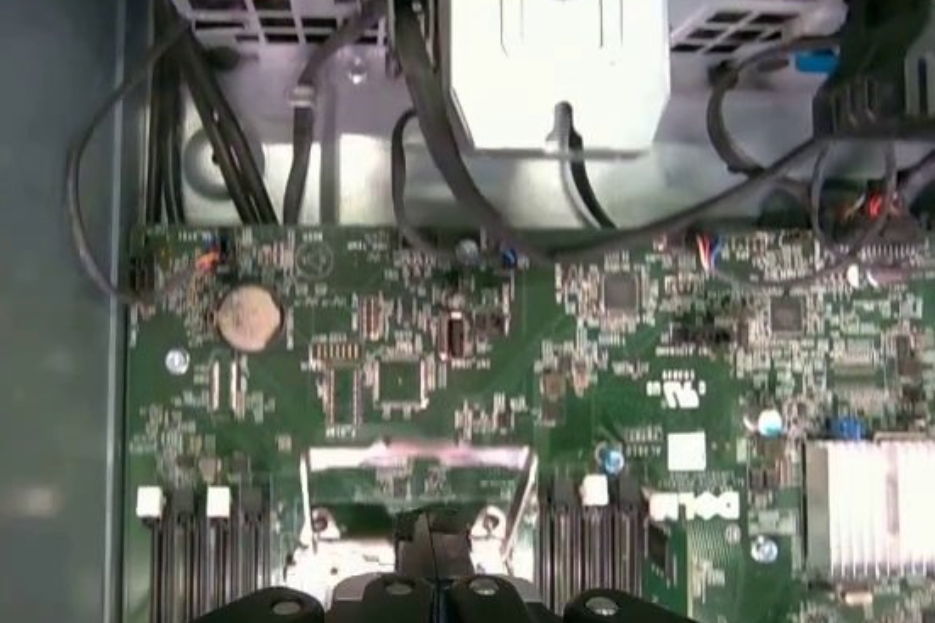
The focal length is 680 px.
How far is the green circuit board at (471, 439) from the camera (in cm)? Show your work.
Actual size ≈ 22.6 cm
Edges: (126, 434), (802, 445)
Apparent size = sqrt((802 - 126)^2 + (445 - 434)^2) = 676 px
Depth = focal length * actual size / apparent size = 680 * 22.6 / 676 = 22.7 cm
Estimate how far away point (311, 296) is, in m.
0.222
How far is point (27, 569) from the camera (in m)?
0.158
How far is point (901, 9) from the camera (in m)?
0.166
